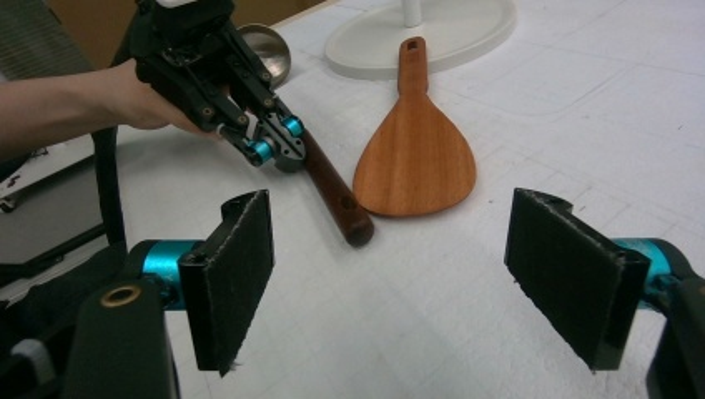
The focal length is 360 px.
Measured from the camera, point (45, 127) sits behind point (180, 303) by 0.23 metres.
The camera is separated from point (429, 226) by 0.20 metres.
As far as I can tell, point (478, 128) is 0.25 metres from the camera.
The depth of point (640, 49) is 0.27 metres.
Point (670, 73) lies at roughly 0.24 metres from the camera.
Point (649, 235) sits 0.16 metres from the camera.
